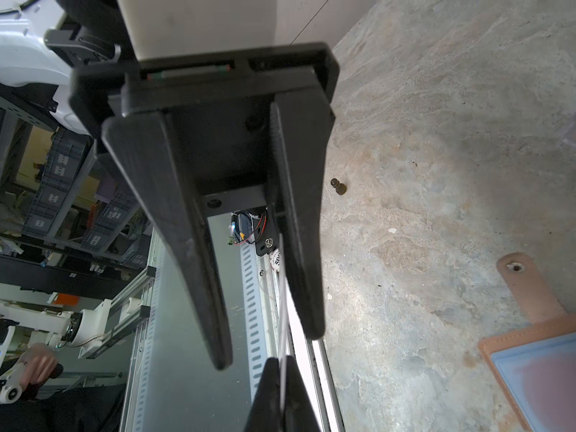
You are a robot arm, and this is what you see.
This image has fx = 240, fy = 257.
Depth to the tan card holder at pixel (558, 373), please. (in cm) Digits only. 18.0
What is the Euclidean distance between the tan card holder at pixel (558, 373) and the surface at (425, 57) in cm? Digits only. 37.1
Distance of the surface at (378, 109) from the lens in cm? Digits only. 39.0
How much distance separates the camera from the surface at (392, 327) in cm? Digits only. 25.9
Please tell me the depth of the surface at (425, 57) as seen from the camera. (in cm) Digits only. 37.0
